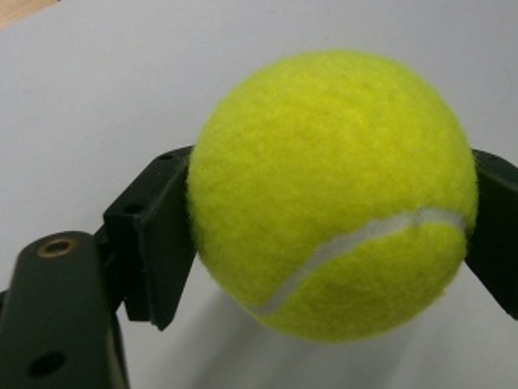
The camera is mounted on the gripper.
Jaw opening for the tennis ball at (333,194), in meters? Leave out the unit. 0.064
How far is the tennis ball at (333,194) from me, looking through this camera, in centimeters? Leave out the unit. 6.6
